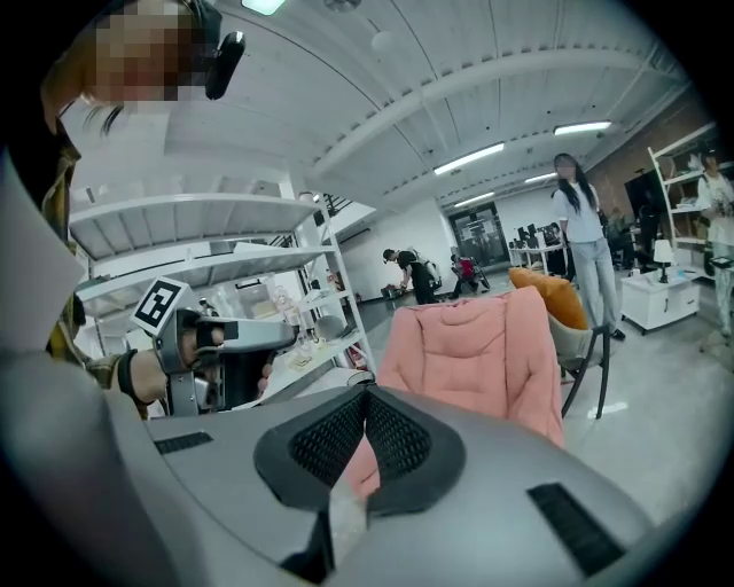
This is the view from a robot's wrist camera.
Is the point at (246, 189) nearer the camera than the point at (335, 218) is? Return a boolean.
true
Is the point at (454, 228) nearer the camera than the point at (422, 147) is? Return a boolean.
false
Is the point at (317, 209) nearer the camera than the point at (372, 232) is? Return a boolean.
true
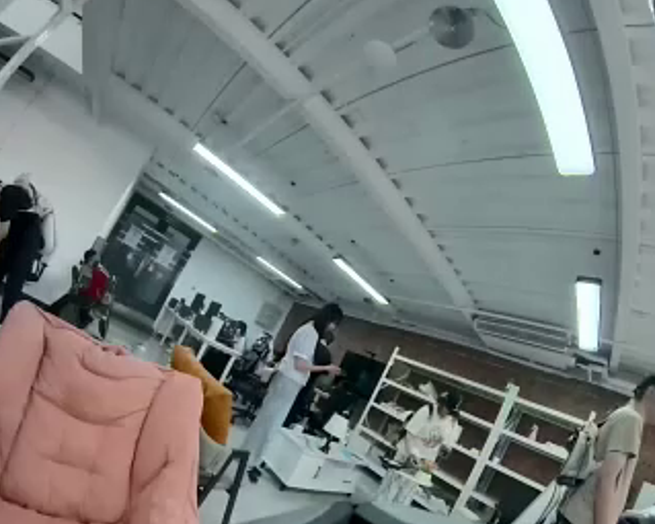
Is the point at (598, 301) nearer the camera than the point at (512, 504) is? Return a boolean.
true
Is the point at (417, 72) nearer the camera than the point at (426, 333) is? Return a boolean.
true
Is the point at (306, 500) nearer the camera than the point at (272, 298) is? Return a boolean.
true
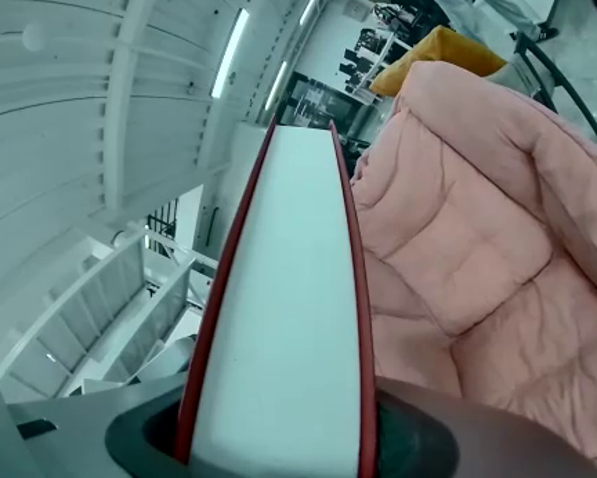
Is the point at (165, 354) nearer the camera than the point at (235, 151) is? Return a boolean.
true
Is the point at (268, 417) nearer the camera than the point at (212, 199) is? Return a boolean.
true
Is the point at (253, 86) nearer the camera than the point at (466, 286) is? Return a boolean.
false
